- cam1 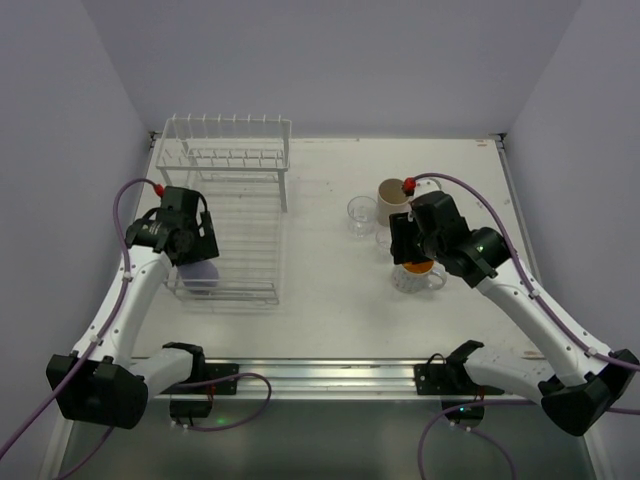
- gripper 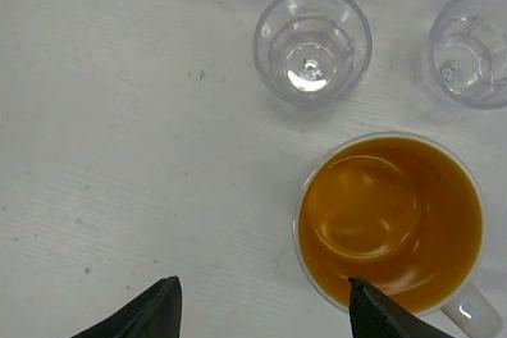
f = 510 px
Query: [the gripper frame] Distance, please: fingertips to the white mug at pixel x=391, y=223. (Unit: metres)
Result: 0.201 m
